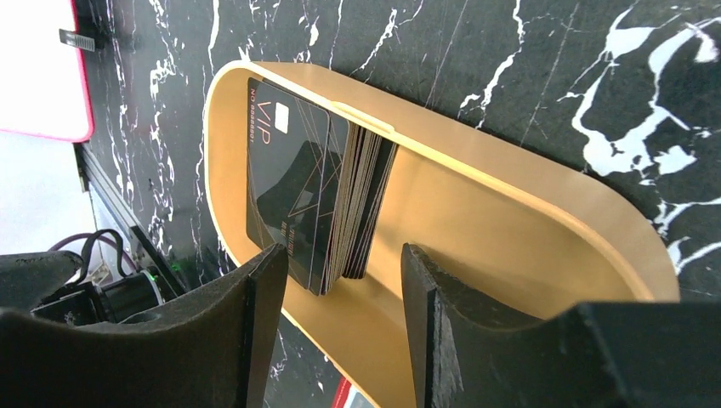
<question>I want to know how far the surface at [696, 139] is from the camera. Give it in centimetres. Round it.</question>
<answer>Estimated at 9 cm.</answer>
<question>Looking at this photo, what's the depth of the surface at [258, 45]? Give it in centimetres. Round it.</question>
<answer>About 20 cm from the camera.</answer>
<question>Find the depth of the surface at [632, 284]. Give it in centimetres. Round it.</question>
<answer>7 cm, roughly.</answer>
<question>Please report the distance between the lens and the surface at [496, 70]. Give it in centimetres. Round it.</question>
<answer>The depth is 12 cm.</answer>
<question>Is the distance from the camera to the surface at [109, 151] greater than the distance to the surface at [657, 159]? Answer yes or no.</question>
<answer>Yes.</answer>
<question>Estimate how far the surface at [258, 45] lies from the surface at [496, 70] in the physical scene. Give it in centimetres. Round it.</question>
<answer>It comes to 14 cm.</answer>
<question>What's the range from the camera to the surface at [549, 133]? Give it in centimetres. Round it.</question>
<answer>Maybe 11 cm.</answer>
